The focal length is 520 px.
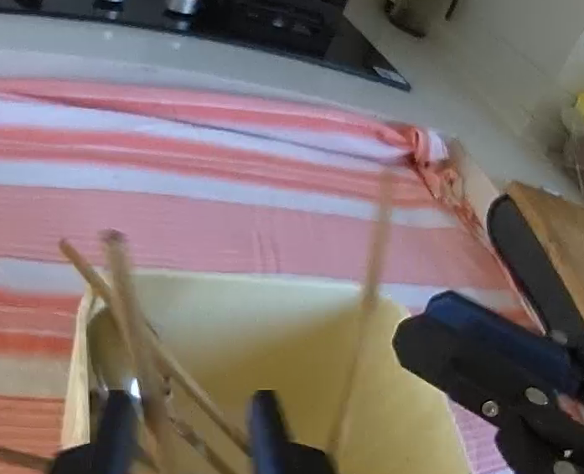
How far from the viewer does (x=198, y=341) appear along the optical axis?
22.8 centimetres

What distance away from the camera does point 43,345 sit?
28.3 cm

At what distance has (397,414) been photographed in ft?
0.781

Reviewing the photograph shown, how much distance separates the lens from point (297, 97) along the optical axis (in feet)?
1.807

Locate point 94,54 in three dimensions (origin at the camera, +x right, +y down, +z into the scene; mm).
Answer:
(-187, -184, 461)

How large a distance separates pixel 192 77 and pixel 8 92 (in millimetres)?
183

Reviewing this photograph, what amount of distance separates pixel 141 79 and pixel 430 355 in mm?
424

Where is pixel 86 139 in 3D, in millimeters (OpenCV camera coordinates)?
(-180, -90, 432)

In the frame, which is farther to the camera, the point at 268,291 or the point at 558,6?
the point at 558,6

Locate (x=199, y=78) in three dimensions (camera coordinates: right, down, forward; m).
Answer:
(-0.089, -0.163, 0.506)

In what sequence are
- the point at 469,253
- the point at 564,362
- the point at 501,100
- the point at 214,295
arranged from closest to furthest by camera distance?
the point at 564,362 → the point at 214,295 → the point at 469,253 → the point at 501,100

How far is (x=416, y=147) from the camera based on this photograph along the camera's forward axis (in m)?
0.613

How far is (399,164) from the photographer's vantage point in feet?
2.042

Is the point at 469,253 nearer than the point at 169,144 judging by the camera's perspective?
No

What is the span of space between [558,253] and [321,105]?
0.307 metres

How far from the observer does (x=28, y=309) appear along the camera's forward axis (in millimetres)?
295

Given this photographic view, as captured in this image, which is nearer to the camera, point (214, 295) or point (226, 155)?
point (214, 295)

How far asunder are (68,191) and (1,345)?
15.2 centimetres

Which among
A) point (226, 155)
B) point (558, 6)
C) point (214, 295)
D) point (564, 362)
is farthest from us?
point (558, 6)

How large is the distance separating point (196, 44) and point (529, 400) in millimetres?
528

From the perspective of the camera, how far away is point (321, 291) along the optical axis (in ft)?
0.801

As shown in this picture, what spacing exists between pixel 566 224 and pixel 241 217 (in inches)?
15.90

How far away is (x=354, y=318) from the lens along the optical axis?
0.840 feet
